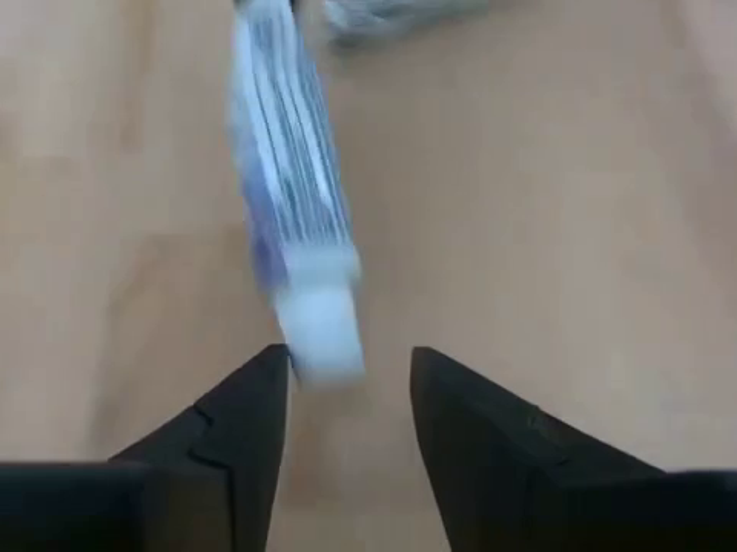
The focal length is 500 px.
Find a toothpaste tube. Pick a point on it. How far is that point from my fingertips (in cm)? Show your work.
Where the fingertips would meet: at (360, 364), depth ≈ 10.9 cm
Toothpaste tube: at (304, 253), depth ≈ 10.3 cm
Ahead = object depth - fingertip depth = 10.3 - 10.9 = -0.6 cm
Right of the fingertips ≈ -1.2 cm
Down from the fingertips ≈ -2.4 cm
Straight-line distance = √(ahead² + right² + down²) = √((-0.6)² + (-1.2)² + (-2.4)²) = 2.7 cm
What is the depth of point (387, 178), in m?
0.153
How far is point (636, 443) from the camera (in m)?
0.116
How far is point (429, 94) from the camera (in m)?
0.164
